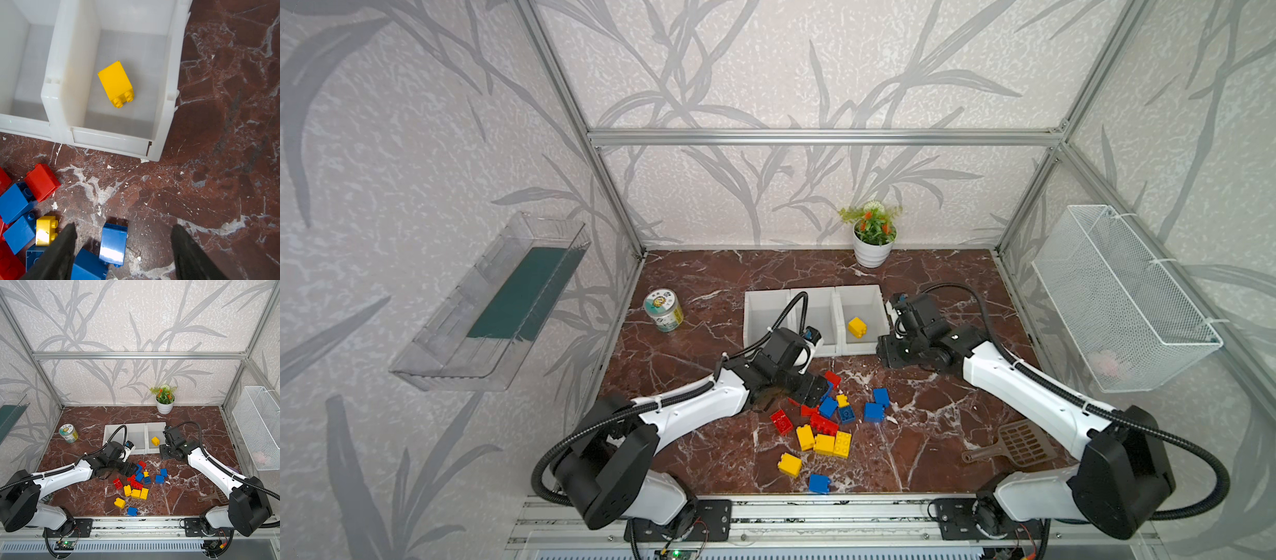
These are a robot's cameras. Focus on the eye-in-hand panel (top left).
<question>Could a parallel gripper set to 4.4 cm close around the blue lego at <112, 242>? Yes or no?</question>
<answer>Yes.</answer>
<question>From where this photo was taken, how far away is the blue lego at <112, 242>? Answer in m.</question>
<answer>Its depth is about 0.198 m.</answer>
